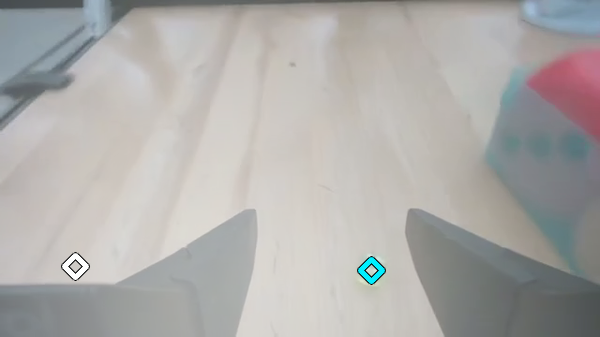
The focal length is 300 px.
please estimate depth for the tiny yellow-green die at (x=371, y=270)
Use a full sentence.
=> Measured from the camera, the tiny yellow-green die at (x=371, y=270) is 17.2 cm away.
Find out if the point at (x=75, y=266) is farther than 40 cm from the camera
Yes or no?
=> No.
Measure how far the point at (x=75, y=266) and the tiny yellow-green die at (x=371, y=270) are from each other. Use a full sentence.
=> The actual distance between the point at (x=75, y=266) and the tiny yellow-green die at (x=371, y=270) is close to 17.4 cm.
